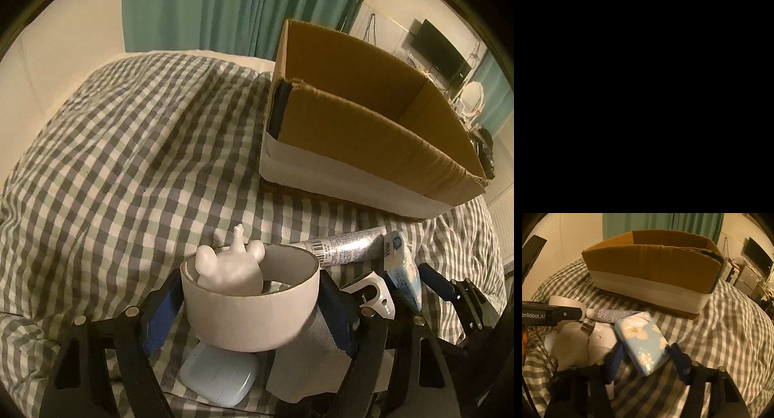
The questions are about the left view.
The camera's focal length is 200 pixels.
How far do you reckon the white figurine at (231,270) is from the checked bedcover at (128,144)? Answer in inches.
6.1 inches
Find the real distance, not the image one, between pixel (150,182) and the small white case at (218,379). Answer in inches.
6.5 inches
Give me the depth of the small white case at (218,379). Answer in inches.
3.9 inches
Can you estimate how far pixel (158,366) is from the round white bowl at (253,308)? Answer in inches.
4.1 inches
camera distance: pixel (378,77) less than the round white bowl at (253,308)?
No
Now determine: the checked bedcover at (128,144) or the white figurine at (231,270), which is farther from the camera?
The checked bedcover
